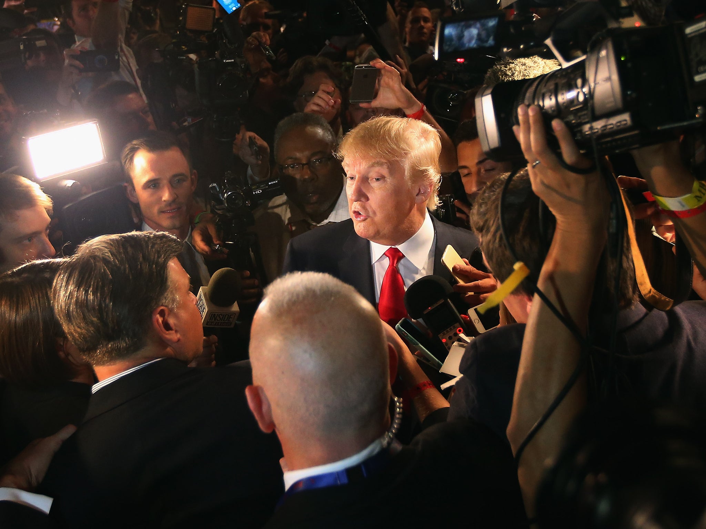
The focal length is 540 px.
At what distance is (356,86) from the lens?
8.66ft

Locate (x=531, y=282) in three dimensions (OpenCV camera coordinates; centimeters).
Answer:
(36, 4, 110)

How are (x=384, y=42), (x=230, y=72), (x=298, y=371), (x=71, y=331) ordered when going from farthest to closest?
1. (x=384, y=42)
2. (x=230, y=72)
3. (x=71, y=331)
4. (x=298, y=371)

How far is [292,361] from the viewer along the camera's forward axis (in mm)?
1055

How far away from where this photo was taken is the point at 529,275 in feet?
3.78

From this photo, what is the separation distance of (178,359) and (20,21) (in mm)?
3788

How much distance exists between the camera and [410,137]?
7.92 ft

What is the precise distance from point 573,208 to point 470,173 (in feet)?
5.94

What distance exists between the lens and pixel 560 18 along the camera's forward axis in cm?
183

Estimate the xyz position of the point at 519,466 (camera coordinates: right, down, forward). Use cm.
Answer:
(35, 42, 112)

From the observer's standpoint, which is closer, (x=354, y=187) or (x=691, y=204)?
(x=691, y=204)

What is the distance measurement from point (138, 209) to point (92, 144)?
0.43 m

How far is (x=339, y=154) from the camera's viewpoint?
259 centimetres

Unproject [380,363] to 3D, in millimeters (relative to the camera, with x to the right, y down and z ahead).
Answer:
(55, 202, 1100)

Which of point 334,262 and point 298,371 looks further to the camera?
point 334,262

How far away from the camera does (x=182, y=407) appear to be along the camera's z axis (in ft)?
4.85

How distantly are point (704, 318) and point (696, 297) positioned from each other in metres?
1.34

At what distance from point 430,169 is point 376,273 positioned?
0.54 meters

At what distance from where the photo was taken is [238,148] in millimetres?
3775

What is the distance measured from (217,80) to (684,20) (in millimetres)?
2674

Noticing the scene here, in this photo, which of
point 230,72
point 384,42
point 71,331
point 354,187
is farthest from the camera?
point 384,42

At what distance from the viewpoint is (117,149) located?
3453 mm

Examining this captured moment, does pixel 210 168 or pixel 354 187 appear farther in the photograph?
pixel 210 168
